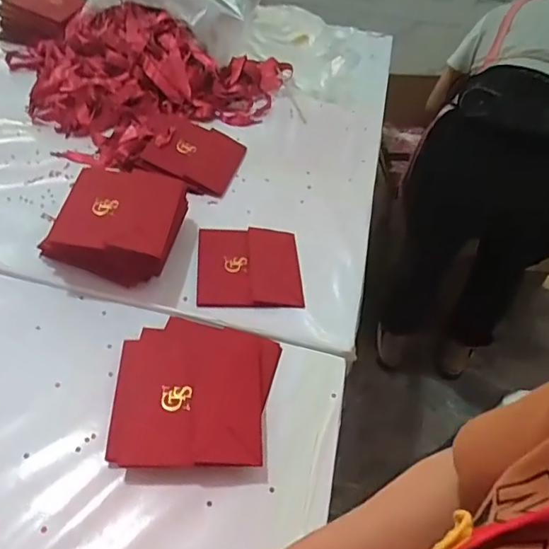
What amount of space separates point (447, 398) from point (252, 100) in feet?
3.968

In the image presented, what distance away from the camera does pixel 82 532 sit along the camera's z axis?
47.9 cm

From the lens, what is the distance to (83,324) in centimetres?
63.5

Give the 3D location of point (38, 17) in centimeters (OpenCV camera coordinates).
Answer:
(-48.7, -53.1, 104.8)

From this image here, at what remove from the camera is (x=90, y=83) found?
91.7cm

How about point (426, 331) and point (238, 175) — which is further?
point (426, 331)

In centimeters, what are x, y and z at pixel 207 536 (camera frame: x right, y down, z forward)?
(-6.4, 24.7, 49.3)

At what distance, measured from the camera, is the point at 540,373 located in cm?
173.8

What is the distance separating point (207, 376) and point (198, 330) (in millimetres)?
82

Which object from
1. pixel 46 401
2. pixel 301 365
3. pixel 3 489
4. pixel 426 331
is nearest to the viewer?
pixel 3 489

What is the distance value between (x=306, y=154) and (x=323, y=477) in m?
0.558

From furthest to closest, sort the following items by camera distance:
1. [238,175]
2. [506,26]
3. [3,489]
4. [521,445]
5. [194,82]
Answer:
[506,26] > [194,82] > [238,175] > [3,489] > [521,445]

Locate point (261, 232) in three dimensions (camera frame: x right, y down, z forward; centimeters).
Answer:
(-2.0, -6.2, 76.2)

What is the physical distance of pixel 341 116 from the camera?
1.042 meters

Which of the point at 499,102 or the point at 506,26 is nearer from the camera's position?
the point at 499,102

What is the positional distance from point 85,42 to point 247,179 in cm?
44.5

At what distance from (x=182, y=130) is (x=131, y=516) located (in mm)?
600

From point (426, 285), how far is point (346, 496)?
2.058 ft

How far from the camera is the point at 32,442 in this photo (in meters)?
0.528

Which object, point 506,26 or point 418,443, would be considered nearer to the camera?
point 506,26

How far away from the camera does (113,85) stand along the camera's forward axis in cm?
92.7

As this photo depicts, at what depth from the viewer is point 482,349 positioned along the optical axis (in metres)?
1.681

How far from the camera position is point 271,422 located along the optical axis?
1.915ft
